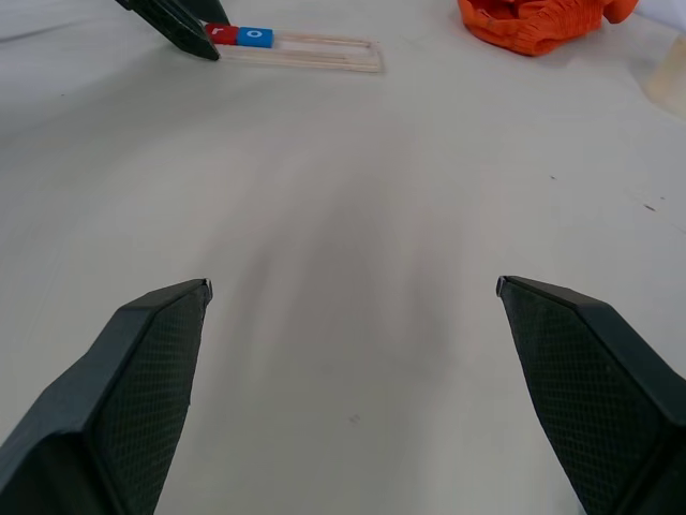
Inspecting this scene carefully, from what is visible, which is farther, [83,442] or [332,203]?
[332,203]

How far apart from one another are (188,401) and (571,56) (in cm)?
52.4

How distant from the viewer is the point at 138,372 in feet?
0.21

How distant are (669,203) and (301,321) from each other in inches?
11.00

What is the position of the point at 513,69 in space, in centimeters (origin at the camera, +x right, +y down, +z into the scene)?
(17.6, -18.7, 41.6)

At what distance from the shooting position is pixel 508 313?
10.2 centimetres

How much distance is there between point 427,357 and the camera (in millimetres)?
193

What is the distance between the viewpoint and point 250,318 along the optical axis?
7.90 inches

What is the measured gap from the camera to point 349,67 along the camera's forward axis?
1.248 feet

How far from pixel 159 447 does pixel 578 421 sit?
0.07 m

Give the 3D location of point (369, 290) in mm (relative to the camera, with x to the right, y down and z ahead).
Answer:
(17, 16, 218)

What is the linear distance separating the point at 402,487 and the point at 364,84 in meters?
0.31

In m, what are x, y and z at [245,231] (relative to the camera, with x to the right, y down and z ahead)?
(-0.050, -0.015, 0.236)

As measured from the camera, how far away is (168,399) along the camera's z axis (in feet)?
0.25

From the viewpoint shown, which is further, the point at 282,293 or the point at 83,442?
the point at 282,293

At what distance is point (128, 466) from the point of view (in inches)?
2.44

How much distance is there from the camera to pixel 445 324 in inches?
8.11

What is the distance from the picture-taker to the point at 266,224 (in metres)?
0.24

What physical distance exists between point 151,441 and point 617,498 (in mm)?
72

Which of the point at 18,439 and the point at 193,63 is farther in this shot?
the point at 193,63

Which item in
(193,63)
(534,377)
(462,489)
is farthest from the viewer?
(193,63)

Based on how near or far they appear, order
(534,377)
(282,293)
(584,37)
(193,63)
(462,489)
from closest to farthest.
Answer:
(534,377)
(462,489)
(282,293)
(193,63)
(584,37)

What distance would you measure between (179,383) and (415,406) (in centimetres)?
12.0
